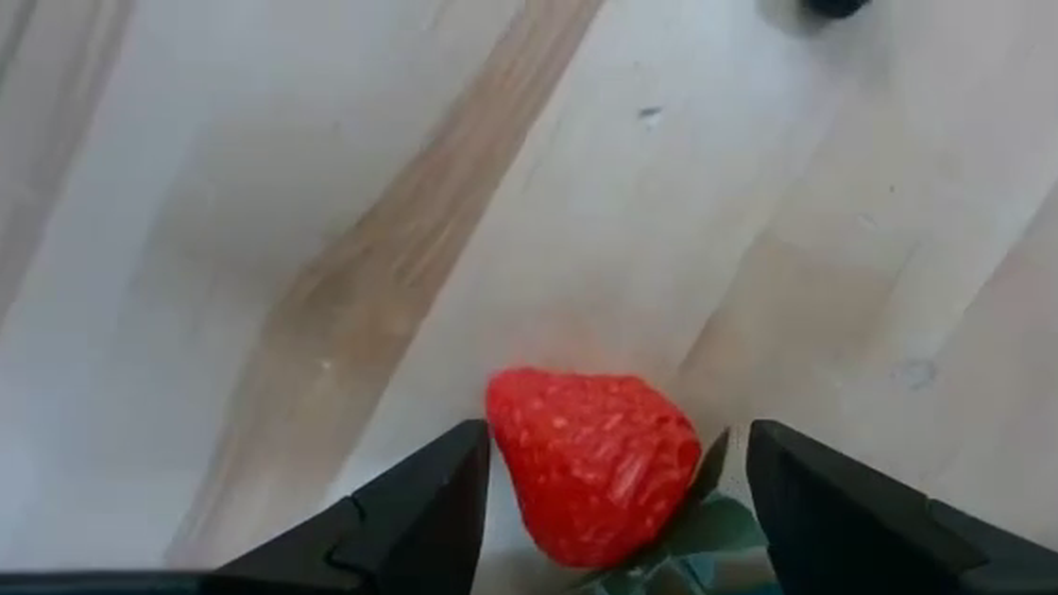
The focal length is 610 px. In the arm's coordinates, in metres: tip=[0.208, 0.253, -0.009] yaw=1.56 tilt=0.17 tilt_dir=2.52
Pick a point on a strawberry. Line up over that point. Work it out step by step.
Strawberry: pixel (592, 461)
Where the gripper would land: (631, 452)
Offset right in the image ≈ -0.009 m
Offset up in the image ≈ 0.006 m
Image right, in the arm's axes = (cos(yaw), sin(yaw)) = (cos(1.56), sin(1.56)) = (0.011, 1.000)
Image up, in the arm's axes = (-sin(yaw), cos(yaw)) = (-1.000, 0.011)
Move = offset right × image right + offset up × image up = -0.009 × (0.011, 1.000) + 0.006 × (-1.000, 0.011) = (-0.006, -0.009) m
Target = tip + move = (0.208, 0.253) + (-0.006, -0.009) = (0.202, 0.244) m
Distance to move = √((-0.006)² + (-0.009)²) = 0.011 m
Already lined up (within 0.02 m)? 0.011 < 0.02, so yes
